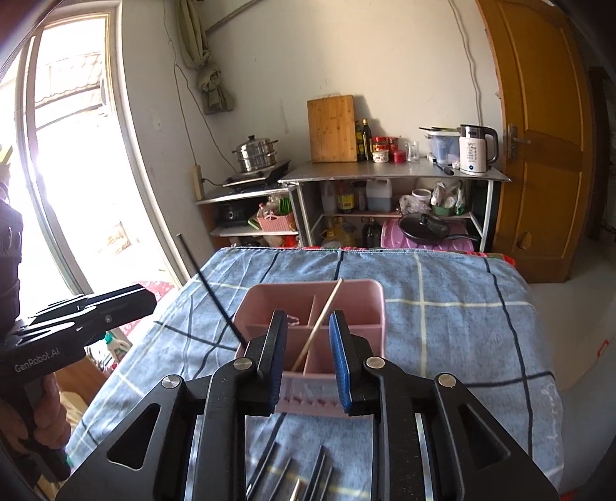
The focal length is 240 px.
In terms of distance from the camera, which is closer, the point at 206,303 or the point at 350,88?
the point at 206,303

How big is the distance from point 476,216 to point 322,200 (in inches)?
39.25

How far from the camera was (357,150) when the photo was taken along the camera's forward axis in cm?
133.9

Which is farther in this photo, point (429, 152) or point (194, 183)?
point (194, 183)

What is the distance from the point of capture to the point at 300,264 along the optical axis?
0.534 metres

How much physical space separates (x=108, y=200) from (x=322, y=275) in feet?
11.716

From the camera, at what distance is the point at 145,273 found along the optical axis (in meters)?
2.201

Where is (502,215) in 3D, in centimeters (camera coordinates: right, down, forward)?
(107.8, -23.8, 95.8)

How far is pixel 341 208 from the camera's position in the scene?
1514mm

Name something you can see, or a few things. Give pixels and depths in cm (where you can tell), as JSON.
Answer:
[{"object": "holder", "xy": [362, 296], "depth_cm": 24.5}, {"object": "wooden chopstick", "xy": [323, 312]}, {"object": "black chopstick", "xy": [207, 285]}]

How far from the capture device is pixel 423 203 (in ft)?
4.205

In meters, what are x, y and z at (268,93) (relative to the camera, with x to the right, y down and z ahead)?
(-0.262, -1.154, 1.344)

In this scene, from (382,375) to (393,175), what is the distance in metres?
1.098

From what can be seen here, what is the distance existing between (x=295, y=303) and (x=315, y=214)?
1236mm

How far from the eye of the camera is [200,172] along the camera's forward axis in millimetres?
1408

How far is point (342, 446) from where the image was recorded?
0.675 ft

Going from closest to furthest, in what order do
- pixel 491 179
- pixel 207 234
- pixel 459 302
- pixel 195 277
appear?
pixel 459 302
pixel 195 277
pixel 491 179
pixel 207 234

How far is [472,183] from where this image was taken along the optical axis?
115.4 cm
